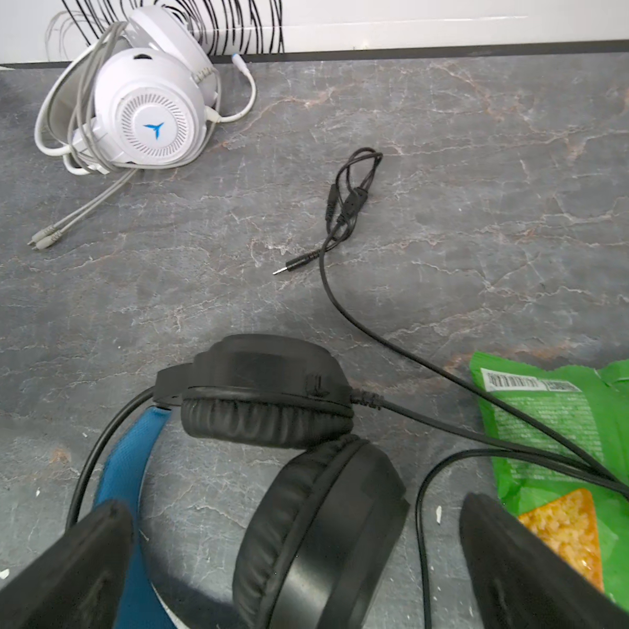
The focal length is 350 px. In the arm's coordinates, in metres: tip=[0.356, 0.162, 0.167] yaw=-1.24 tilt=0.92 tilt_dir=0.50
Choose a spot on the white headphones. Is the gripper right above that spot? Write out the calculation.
White headphones: pixel (140, 115)
Where the gripper would land: (320, 504)
Offset right in the image ≈ -0.158 m
Offset up in the image ≈ 0.293 m
Image right, in the arm's axes = (cos(yaw), sin(yaw)) = (cos(-1.24), sin(-1.24)) = (0.325, -0.946)
Image up, in the arm's axes = (-sin(yaw), cos(yaw)) = (0.946, 0.325)
Move = offset right × image right + offset up × image up = -0.158 × (0.325, -0.946) + 0.293 × (0.946, 0.325) = (0.226, 0.245) m
Goal = tip + move = (0.356, 0.162) + (0.226, 0.245) = (0.582, 0.407) m
Distance to move = √(0.226² + 0.245²) = 0.333 m
Lined up (within 0.02 m)? 0.333 ≥ 0.02, so no
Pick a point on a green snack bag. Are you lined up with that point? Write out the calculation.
Green snack bag: pixel (620, 424)
Where the gripper would land: (320, 504)
Offset right in the image ≈ 0.150 m
Offset up in the image ≈ 0.033 m
Image right, in the arm's axes = (cos(yaw), sin(yaw)) = (cos(-1.24), sin(-1.24)) = (0.325, -0.946)
Image up, in the arm's axes = (-sin(yaw), cos(yaw)) = (0.946, 0.325)
Move = offset right × image right + offset up × image up = 0.150 × (0.325, -0.946) + 0.033 × (0.946, 0.325) = (0.080, -0.131) m
Goal = tip + move = (0.356, 0.162) + (0.080, -0.131) = (0.436, 0.031) m
Distance to move = √(0.080² + (-0.131)²) = 0.153 m
Lined up (within 0.02 m)? 0.153 ≥ 0.02, so no
